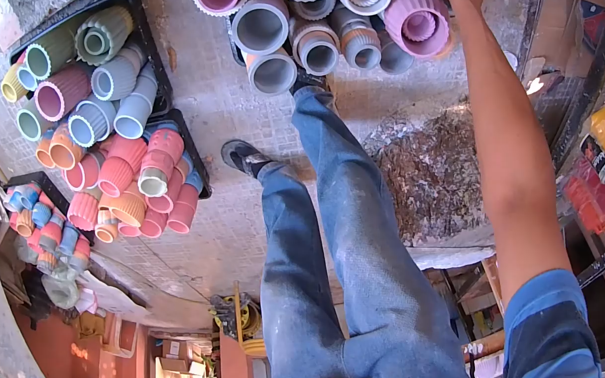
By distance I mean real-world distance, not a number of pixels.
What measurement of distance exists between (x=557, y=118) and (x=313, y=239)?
1.15m

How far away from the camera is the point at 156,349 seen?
2675 millimetres

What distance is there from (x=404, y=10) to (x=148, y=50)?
1.932 feet

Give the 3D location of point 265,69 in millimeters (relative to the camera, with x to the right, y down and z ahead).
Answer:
(-73, -222, 538)

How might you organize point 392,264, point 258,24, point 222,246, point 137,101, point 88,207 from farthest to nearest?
point 222,246, point 88,207, point 137,101, point 258,24, point 392,264

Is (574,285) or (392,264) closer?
(574,285)

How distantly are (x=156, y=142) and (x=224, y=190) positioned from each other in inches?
16.36

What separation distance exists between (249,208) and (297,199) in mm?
428

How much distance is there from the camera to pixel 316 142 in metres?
0.65

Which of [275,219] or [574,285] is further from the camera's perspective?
[275,219]

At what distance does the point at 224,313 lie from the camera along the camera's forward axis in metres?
1.84

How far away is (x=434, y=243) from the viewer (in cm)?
78.7

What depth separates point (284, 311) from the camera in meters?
0.60

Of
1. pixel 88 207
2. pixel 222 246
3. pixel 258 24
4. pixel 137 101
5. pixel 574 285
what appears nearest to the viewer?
pixel 574 285

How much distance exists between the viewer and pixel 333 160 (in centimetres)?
60.1

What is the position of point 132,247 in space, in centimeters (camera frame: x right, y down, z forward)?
(-87.5, 31.5, 137.3)

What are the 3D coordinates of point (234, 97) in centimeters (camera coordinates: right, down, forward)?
(-19.1, -24.7, 80.1)

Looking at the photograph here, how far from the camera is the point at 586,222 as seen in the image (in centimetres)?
63.2

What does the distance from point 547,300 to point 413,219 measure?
2.210 ft

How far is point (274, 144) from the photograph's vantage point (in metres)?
0.95

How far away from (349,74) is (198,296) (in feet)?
5.83

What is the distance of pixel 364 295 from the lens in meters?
0.42

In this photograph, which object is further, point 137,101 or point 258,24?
point 137,101
